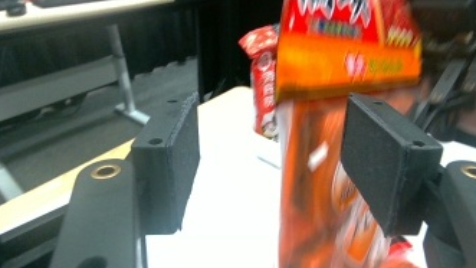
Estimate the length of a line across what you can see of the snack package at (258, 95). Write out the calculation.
Real span ≈ 15.6 cm
Opposite edges: (258, 29), (258, 133)
Span in pixels = 133 - 29 = 104 px
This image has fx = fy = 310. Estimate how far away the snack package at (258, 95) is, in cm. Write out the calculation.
Depth = focal length * real span / span in pixels = 310 * 15.6 / 104 = 46.5 cm
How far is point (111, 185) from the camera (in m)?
0.068
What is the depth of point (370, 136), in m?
0.090
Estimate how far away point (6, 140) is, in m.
1.766
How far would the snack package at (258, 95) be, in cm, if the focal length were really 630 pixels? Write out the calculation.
Depth = focal length * real span / span in pixels = 630 * 15.6 / 104 = 94.5 cm
